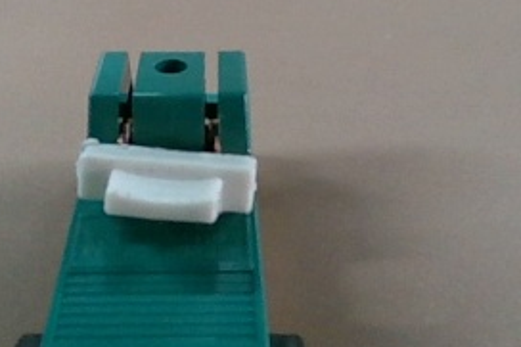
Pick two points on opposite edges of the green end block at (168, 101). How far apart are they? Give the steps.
Actual size ~ 1.8 cm
Opposite edges: (133, 101), (205, 101)
Apparent size = 205 - 133 = 72 px
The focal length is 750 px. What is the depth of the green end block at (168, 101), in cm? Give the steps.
Distance = focal length * actual size / apparent size = 750 * 1.8 / 72 = 18.8 cm
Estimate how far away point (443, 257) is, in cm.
20.3
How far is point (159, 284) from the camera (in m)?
0.15
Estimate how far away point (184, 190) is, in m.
0.15
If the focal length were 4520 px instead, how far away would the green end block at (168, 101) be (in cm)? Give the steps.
Distance = focal length * actual size / apparent size = 4520 * 1.8 / 72 = 113.0 cm
